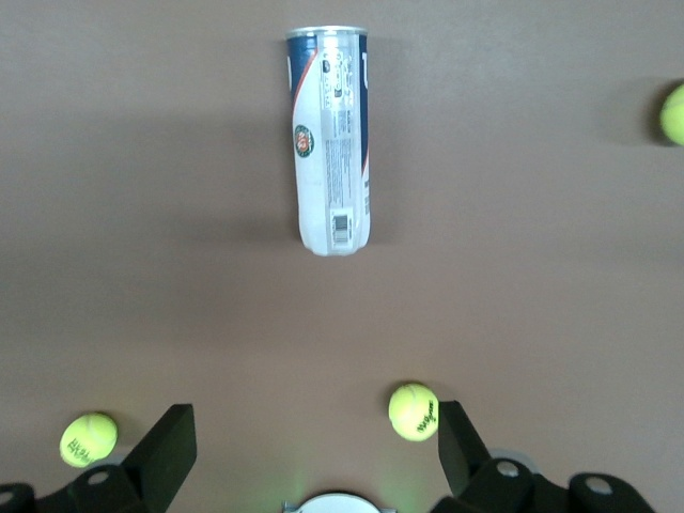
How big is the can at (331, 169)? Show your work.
Physical span: about 20.8 cm
Edges: (326, 26), (335, 255)
Span in the image = sqrt((335 - 326)^2 + (255 - 26)^2) = 229 px
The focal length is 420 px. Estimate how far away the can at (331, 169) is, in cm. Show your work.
Distance from the camera = focal length * physical span / span in the image = 420 * 20.8 / 229 = 38.1 cm
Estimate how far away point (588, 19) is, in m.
0.386
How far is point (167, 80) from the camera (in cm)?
42.2
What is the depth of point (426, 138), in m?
0.435
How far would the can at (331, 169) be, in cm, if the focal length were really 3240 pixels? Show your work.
Distance from the camera = focal length * physical span / span in the image = 3240 * 20.8 / 229 = 294.3 cm
